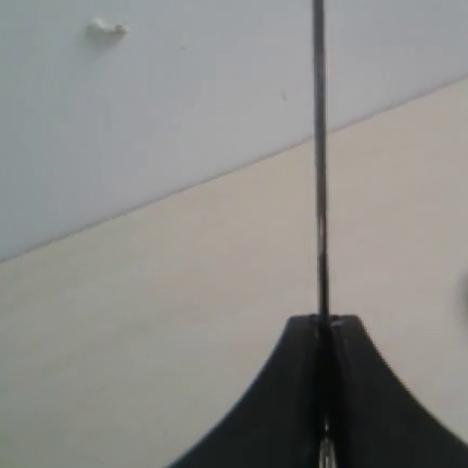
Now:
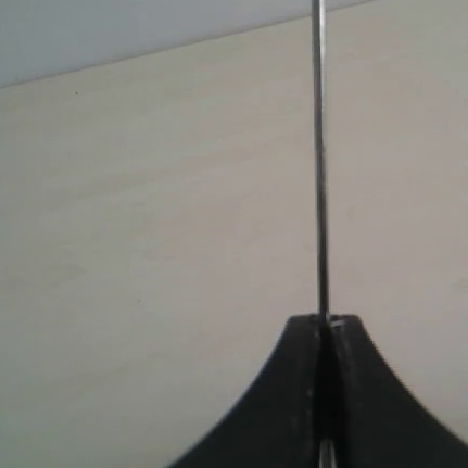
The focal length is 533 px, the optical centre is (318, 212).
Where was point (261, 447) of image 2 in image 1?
on the gripper
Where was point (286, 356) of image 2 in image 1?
on the gripper
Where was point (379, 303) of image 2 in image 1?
out of view
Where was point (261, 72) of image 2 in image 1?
[109, 259]
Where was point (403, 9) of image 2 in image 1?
[253, 175]
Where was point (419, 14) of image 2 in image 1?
[268, 178]
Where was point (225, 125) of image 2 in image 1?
[64, 322]
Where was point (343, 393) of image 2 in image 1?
on the gripper
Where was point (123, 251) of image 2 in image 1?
out of view
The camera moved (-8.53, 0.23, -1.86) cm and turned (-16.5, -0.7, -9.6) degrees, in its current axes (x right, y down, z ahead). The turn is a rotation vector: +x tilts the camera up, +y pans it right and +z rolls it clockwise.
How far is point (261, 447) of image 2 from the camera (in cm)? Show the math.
Match in image 1: it moves with the camera, so can't triangulate
Depth ≈ 6.8 cm
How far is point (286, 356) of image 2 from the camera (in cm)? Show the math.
Match in image 1: it moves with the camera, so can't triangulate
Depth ≈ 9.5 cm
